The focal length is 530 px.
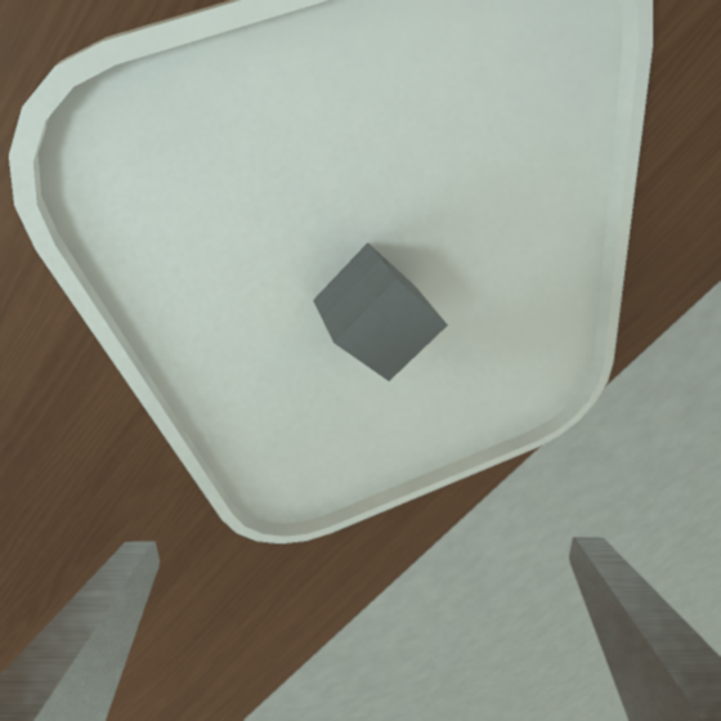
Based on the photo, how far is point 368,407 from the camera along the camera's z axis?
302 millimetres

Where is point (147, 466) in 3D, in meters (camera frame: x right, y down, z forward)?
(-0.114, 0.057, 0.281)

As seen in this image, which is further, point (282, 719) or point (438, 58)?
point (282, 719)

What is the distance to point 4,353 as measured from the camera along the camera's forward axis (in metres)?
0.22

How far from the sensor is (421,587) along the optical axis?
5.544 ft

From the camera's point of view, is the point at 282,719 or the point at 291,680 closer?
the point at 291,680

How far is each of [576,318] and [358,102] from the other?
7.24 inches

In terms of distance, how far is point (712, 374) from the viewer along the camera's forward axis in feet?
4.90

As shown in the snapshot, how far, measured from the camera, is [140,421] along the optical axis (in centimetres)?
26.4

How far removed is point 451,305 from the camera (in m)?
0.28

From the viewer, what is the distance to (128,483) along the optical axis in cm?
28.4

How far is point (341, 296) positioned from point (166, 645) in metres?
0.31

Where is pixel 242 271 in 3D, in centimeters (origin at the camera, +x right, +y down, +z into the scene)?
(-5.2, -3.9, 23.1)

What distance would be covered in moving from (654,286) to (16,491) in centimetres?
37.5

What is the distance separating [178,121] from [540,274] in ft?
0.63

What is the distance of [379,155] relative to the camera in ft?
0.72
